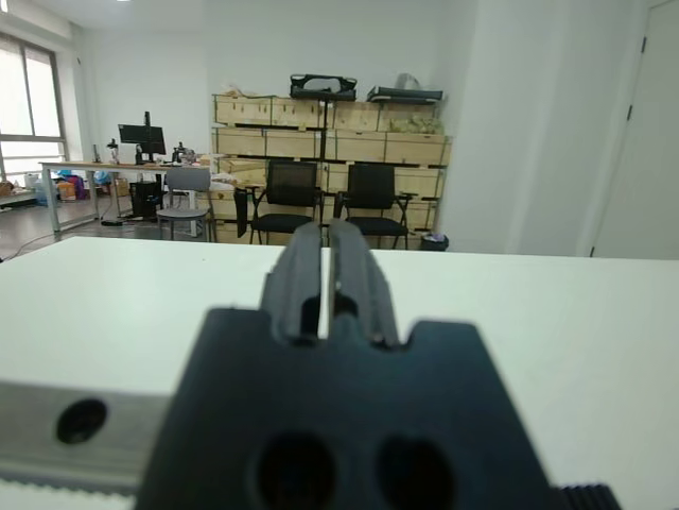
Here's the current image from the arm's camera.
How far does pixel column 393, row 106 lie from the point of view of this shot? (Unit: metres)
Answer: Approximately 2.729 metres
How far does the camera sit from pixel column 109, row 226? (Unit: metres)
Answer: Approximately 3.372 metres
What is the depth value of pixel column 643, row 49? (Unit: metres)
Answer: Approximately 2.013 metres
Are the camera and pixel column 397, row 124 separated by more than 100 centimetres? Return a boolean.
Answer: True
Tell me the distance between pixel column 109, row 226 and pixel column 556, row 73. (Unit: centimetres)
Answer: Approximately 426.3 centimetres
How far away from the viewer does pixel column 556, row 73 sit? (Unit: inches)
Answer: Approximately 86.6 inches
